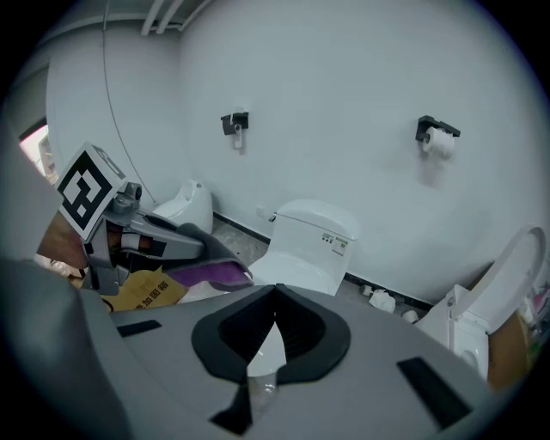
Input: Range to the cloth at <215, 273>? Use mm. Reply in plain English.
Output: 178 mm.
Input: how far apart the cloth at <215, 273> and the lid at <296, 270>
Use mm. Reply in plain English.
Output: I get 429 mm.
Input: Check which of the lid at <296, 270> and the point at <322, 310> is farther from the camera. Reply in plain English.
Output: The lid at <296, 270> is the farther one.
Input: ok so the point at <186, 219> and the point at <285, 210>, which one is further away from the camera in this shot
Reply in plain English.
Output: I'd go with the point at <186, 219>.
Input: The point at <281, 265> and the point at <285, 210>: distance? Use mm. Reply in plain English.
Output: I'd say 247 mm.
